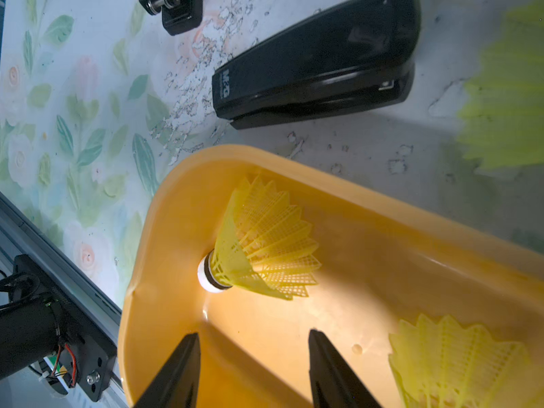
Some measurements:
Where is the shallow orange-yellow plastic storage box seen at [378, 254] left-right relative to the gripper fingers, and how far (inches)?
3.0 to the right
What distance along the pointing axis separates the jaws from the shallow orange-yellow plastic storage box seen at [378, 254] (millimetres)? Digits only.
45
